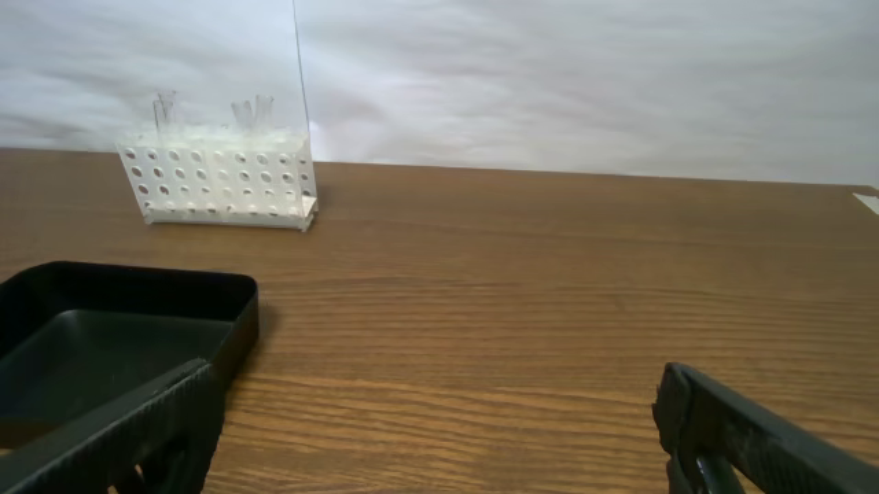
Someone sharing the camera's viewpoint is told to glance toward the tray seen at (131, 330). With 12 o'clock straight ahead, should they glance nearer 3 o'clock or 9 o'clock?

9 o'clock

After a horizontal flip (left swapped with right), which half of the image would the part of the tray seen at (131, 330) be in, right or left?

Right

